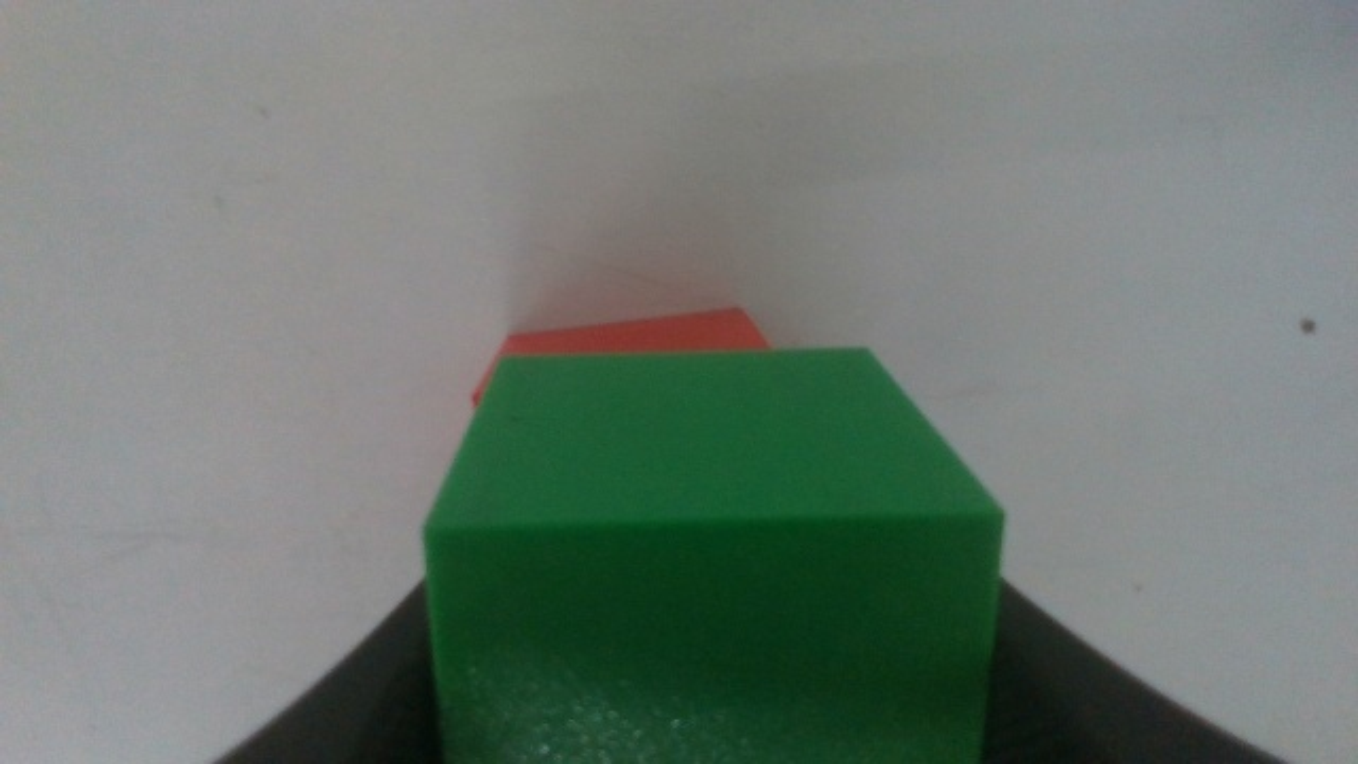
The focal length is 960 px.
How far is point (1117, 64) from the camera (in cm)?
19.5
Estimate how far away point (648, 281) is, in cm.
19.8
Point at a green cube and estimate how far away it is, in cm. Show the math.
Location: (714, 529)
Edge pixels: (427, 557), (998, 557)
Size in pixels = 998 - 427 = 571 px
Actual size ≈ 5.5 cm
Depth = focal length × actual size / size in pixels = 960 × 5.5 / 571 = 9.2 cm
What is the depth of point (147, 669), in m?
0.207
